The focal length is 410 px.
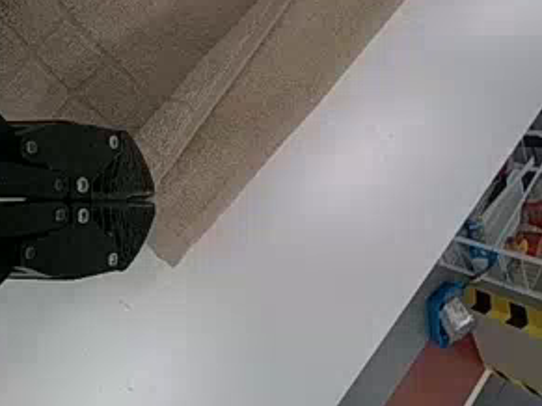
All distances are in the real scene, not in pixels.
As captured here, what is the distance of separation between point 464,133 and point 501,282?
4.893 ft

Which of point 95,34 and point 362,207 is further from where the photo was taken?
point 362,207

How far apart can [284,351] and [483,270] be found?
5.007 feet

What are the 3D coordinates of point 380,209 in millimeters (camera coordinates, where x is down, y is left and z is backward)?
(7, -113, -411)

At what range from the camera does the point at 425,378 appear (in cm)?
221.6

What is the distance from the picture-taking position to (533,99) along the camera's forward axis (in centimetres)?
57.3

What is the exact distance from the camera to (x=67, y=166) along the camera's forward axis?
0.15 metres

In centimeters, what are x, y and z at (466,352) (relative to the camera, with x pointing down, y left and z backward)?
(93.6, -122.1, -246.8)

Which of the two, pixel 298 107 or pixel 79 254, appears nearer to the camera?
pixel 79 254

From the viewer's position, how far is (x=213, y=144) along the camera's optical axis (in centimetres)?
27.2

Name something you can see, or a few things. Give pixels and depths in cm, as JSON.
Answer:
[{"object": "towel", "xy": [261, 95], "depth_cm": 28.5}]

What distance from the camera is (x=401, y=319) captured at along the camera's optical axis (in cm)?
195.7

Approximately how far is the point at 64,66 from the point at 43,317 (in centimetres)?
14.7

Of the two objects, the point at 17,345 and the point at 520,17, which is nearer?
the point at 17,345

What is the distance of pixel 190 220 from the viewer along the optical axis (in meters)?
0.27

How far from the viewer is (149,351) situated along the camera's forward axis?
0.29 m

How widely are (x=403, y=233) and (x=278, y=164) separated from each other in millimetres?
194

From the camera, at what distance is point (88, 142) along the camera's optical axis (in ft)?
0.54
